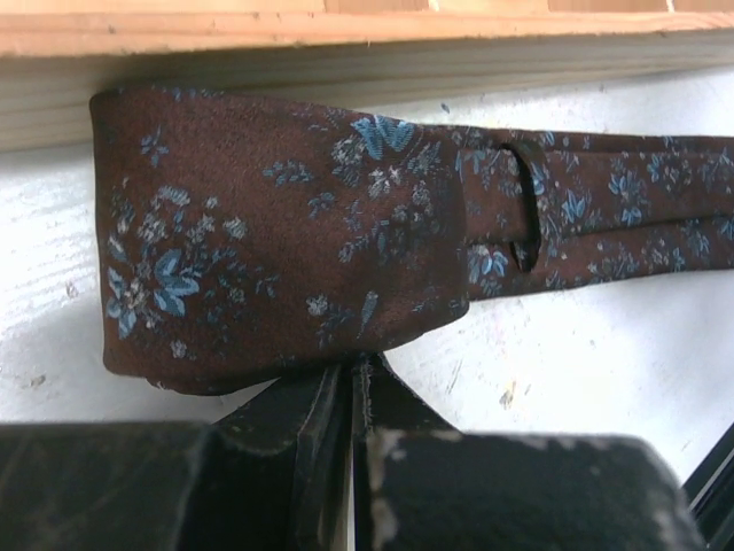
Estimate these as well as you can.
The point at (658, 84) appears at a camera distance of 26 centimetres.
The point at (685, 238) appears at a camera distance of 25 centimetres.
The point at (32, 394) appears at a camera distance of 11 centimetres.
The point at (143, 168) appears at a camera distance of 9 centimetres.
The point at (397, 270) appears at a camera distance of 10 centimetres.
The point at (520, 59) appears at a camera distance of 16 centimetres.
